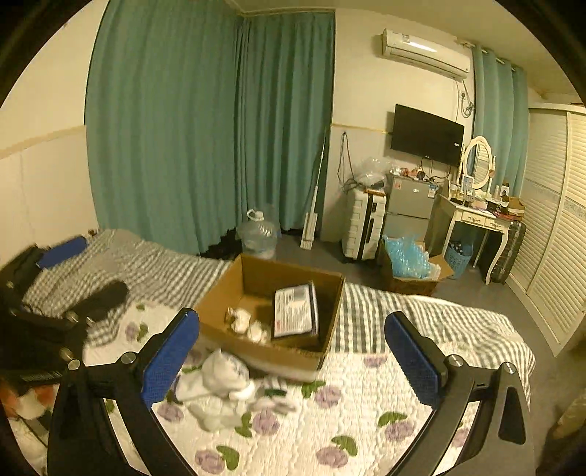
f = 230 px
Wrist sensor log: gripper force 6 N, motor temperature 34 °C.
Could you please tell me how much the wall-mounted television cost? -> I'm sorry, but the photo can't show what the television cost.
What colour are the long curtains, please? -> Bluish green
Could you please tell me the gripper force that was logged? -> The logged gripper force was 6 N.
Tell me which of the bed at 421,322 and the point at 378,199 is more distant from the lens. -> The point at 378,199.
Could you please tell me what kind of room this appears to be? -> It appears to be a bedroom, seen from over a bed.
